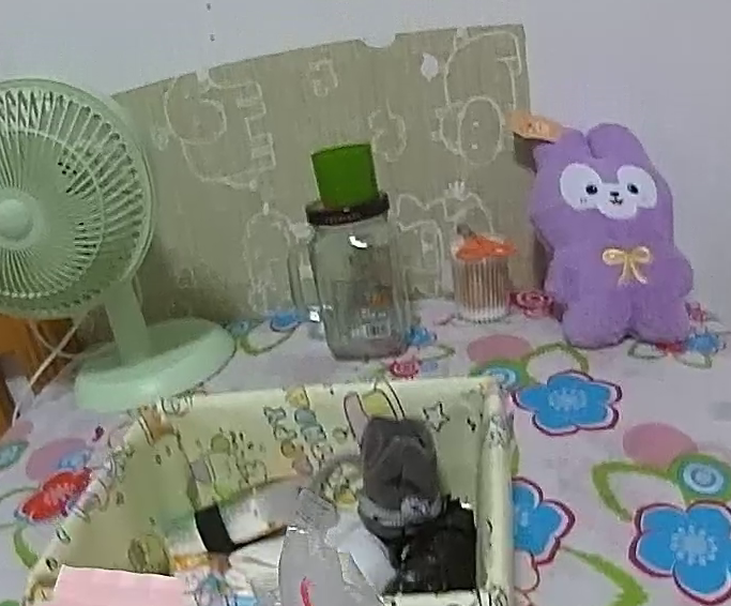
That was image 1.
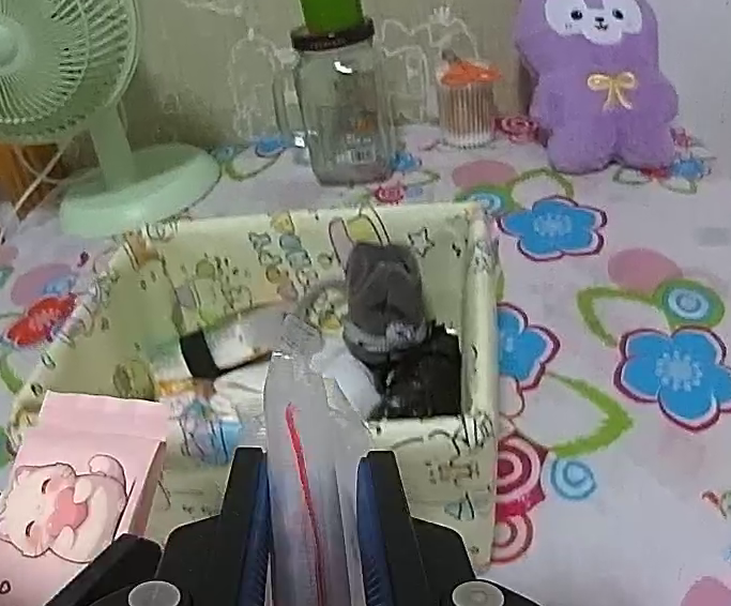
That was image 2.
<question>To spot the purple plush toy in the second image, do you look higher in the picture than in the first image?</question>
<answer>yes</answer>
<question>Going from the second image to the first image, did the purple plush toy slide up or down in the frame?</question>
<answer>down</answer>
